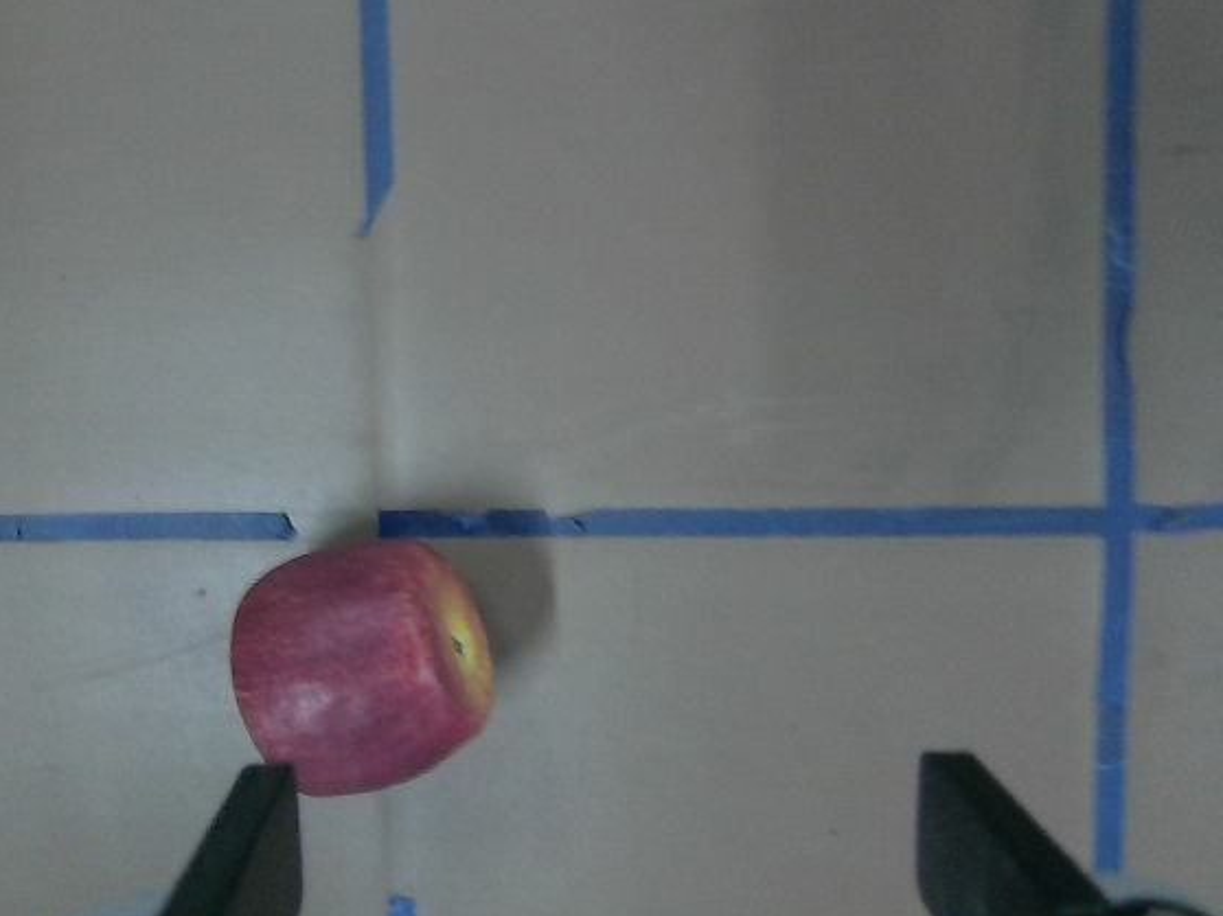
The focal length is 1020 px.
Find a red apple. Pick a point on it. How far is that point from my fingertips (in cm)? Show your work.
Where the fingertips would meet: at (601, 778), depth ≈ 16.0 cm
Red apple: at (358, 643), depth ≈ 30.3 cm
Ahead = object depth - fingertip depth = 30.3 - 16.0 = 14.3 cm
Right of the fingertips ≈ -6.2 cm
Down from the fingertips ≈ 1.1 cm
Total distance = sqrt(ahead^2 + right^2 + down^2) = sqrt(14.3^2 + (-6.2)^2 + 1.1^2) = 15.6 cm
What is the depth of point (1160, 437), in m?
0.33
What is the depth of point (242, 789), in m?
0.14
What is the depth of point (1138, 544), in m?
0.34
